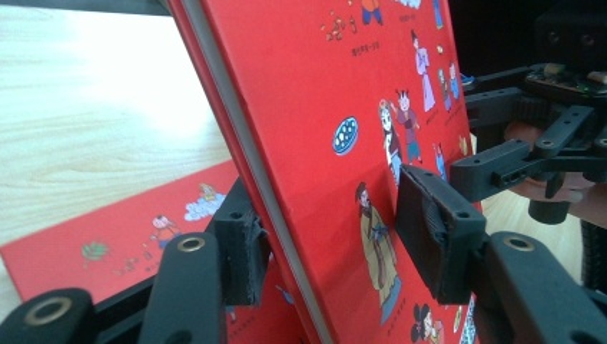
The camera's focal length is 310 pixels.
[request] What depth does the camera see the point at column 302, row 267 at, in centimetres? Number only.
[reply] 7.0
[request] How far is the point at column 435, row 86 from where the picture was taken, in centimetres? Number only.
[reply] 16.0
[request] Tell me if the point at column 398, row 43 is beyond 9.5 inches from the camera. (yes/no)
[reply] no
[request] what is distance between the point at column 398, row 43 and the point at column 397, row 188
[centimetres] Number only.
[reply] 5.4
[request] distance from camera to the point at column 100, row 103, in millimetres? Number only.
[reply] 271
